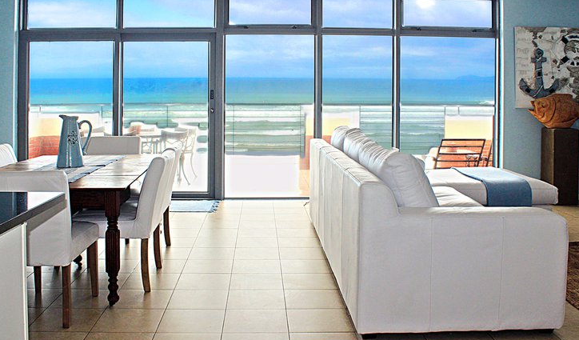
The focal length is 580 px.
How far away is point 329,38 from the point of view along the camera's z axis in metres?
6.86

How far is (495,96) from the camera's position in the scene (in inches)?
278

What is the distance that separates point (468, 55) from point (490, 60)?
0.27 metres

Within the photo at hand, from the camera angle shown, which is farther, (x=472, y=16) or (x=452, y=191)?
(x=472, y=16)

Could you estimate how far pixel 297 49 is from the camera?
6.89 meters

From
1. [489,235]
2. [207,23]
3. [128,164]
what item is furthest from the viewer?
[207,23]

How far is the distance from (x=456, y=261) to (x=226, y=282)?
5.02 ft

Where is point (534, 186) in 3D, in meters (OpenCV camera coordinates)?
(2.09, 0.14, 5.03)

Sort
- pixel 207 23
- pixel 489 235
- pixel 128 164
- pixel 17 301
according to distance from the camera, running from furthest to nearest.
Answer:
1. pixel 207 23
2. pixel 128 164
3. pixel 489 235
4. pixel 17 301

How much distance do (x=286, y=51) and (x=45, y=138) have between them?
3058mm

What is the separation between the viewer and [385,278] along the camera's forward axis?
8.76ft

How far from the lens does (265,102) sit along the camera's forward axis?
22.8 ft

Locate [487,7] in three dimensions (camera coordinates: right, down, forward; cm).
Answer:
(236, -194, 699)

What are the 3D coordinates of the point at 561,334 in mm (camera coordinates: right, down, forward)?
(1299, 788, 2826)

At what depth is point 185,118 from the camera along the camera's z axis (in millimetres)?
6923

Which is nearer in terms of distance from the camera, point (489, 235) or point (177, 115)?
point (489, 235)

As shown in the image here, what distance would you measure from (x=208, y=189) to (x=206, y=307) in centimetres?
382

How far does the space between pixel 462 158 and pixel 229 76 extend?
2999 millimetres

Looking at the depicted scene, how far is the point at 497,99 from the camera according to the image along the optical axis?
277 inches

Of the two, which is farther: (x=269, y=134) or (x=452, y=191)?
(x=269, y=134)

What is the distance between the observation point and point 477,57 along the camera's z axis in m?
7.07

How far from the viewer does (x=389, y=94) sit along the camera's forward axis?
702 centimetres

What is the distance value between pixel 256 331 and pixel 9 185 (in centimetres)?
137
